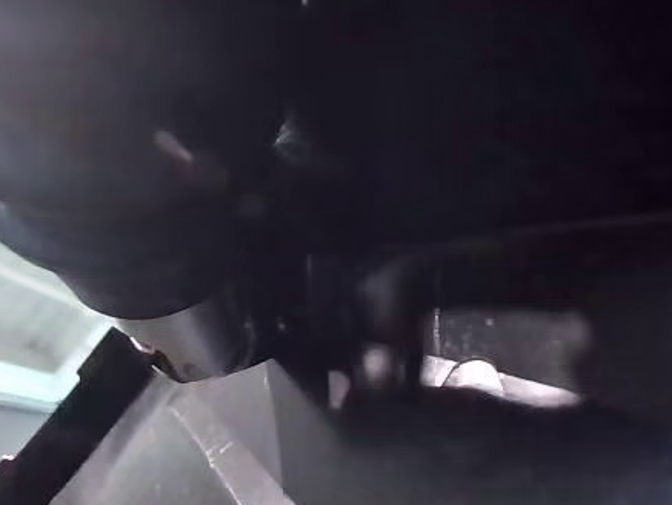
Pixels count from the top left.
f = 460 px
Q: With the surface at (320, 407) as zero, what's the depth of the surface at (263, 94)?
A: -1.6 inches
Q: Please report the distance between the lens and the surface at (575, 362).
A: 2.7 inches
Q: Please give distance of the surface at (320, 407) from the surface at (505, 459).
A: 1.6 inches
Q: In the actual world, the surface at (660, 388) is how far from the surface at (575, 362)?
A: 0.4 inches
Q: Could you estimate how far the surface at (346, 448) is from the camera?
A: 3.8 inches
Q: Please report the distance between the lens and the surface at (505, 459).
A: 3.1 inches
